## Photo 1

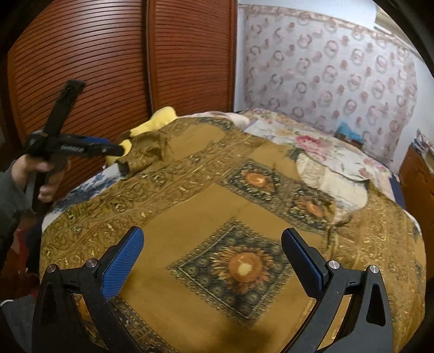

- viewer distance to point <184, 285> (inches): 5.3
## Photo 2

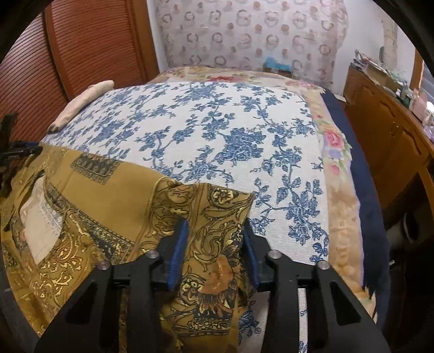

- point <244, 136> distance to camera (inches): 7.8
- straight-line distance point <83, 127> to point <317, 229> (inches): 17.5
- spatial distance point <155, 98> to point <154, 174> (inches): 9.2
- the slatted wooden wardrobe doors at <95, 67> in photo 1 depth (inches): 17.8
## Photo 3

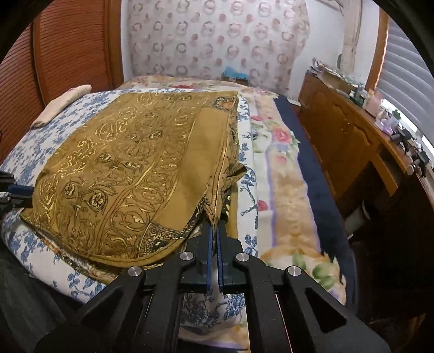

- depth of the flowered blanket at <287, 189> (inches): 21.8
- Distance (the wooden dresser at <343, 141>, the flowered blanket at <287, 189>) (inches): 36.8
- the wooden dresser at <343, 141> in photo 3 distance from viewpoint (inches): 38.6
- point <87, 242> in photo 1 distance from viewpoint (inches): 6.1
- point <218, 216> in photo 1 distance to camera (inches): 8.0
